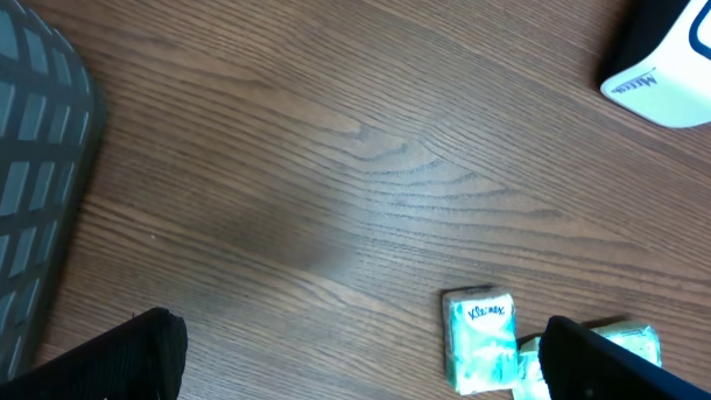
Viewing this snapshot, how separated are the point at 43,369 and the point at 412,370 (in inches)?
11.34

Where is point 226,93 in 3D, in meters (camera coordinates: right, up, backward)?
(-0.095, 0.078, -0.279)

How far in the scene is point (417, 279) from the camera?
306 millimetres

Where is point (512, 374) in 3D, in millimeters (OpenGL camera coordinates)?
(120, -133, -285)

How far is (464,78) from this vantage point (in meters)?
0.301

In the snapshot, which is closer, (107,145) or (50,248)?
(50,248)

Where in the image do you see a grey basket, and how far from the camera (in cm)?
(20,163), 17.6 cm

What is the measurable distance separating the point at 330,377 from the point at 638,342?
0.254m

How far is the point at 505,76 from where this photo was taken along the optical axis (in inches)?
12.02

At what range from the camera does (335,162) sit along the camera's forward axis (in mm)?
292

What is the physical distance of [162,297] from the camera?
282mm

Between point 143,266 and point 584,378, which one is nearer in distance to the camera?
point 584,378

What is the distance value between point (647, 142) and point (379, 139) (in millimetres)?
239

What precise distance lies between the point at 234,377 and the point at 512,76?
12.80 inches

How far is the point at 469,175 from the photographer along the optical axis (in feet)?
1.004

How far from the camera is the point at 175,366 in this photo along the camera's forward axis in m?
0.098

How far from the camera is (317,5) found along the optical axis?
28.4cm
